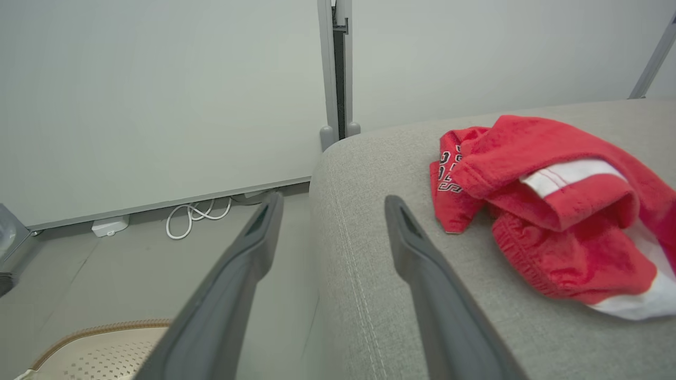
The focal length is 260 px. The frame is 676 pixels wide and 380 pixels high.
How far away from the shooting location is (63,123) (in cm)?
57.3

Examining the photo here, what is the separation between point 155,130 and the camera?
0.63 metres

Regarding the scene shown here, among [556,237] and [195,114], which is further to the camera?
[195,114]

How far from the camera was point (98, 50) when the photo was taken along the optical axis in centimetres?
51.0

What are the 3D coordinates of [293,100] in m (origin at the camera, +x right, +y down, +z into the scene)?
(-0.112, -0.223, 0.664)

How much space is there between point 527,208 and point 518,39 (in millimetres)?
753

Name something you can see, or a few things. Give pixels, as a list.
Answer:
- grey seat (379, 221)

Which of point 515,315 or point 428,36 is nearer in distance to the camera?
point 515,315

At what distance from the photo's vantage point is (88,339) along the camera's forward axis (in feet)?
1.25

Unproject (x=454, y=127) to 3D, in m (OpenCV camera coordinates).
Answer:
(0.191, -0.096, 0.415)

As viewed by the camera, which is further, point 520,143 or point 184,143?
point 184,143

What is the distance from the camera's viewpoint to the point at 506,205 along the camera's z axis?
191 mm

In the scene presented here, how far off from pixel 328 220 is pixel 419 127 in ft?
0.79

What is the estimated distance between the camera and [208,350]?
53 millimetres

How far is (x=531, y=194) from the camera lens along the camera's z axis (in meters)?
0.18

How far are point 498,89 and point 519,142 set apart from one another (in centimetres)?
71.9

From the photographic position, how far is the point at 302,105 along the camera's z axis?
67.8cm

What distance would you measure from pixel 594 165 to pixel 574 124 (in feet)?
1.02
